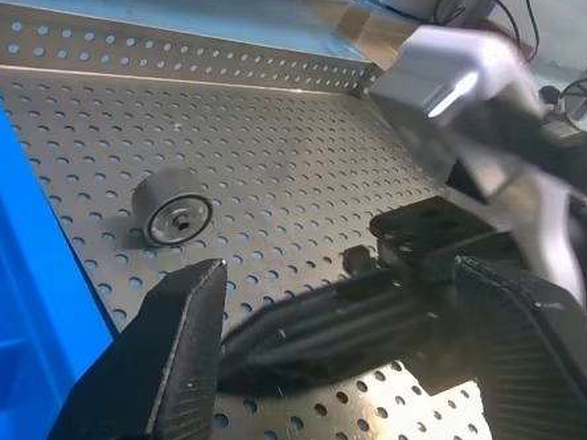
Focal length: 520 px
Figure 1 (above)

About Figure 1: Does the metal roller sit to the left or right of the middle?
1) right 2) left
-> 2) left
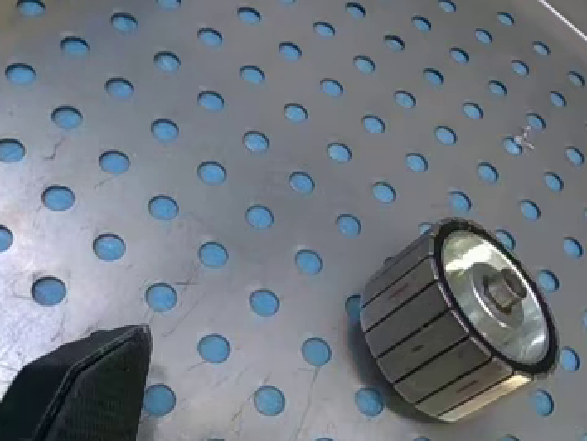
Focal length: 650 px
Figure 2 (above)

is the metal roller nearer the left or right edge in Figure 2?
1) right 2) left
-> 1) right
